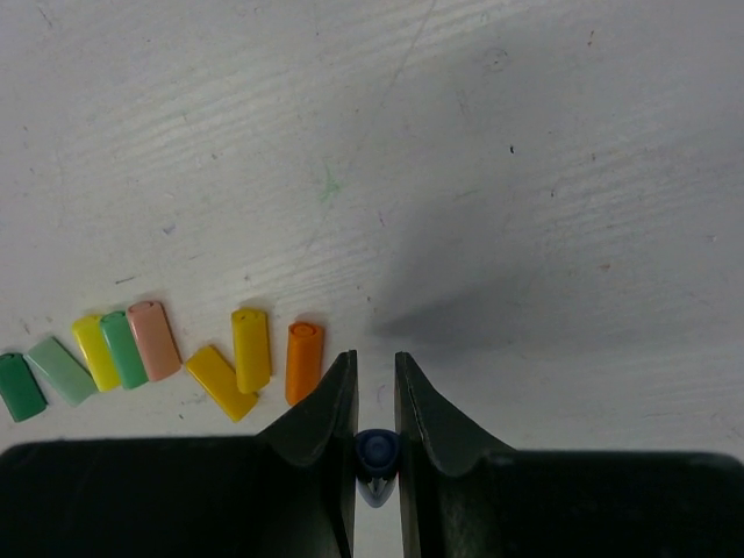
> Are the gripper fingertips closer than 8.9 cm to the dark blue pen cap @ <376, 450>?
yes
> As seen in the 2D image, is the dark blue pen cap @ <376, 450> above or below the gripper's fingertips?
below
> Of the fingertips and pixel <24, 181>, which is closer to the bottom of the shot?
the fingertips
